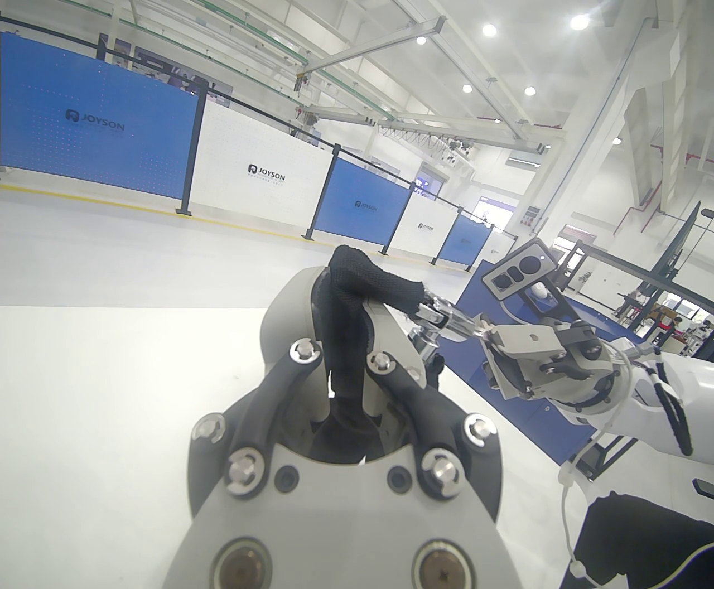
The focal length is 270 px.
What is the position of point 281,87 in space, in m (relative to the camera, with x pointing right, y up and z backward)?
(-1.409, 4.532, -5.633)

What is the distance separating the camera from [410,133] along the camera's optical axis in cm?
612.1

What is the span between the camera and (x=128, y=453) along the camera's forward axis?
0.251m

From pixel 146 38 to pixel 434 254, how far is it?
230.97 inches

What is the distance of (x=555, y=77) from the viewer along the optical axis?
12.897ft

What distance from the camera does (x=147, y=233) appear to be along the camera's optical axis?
2.154 m

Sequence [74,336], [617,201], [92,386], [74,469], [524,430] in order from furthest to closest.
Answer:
[617,201], [524,430], [74,336], [92,386], [74,469]

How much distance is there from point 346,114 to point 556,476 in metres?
7.321

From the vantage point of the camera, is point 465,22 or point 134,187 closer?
point 134,187

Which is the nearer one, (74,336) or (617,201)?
(74,336)

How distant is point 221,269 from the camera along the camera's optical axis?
209.9 cm

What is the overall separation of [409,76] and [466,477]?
6924 mm

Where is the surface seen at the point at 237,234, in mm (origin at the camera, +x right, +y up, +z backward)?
(-1174, 657, -2865)

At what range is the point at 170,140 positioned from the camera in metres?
2.425

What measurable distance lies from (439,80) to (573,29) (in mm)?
2320

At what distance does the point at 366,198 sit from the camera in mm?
3761

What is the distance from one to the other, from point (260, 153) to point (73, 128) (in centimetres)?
161.7

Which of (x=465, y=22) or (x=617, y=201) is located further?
(x=617, y=201)

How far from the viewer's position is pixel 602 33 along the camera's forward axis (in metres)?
2.986

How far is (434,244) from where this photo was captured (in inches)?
179.55

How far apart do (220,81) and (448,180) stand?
5.203 metres

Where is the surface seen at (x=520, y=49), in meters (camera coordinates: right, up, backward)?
(2.621, 3.694, -3.682)

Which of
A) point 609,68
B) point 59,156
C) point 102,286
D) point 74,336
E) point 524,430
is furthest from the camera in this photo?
point 609,68
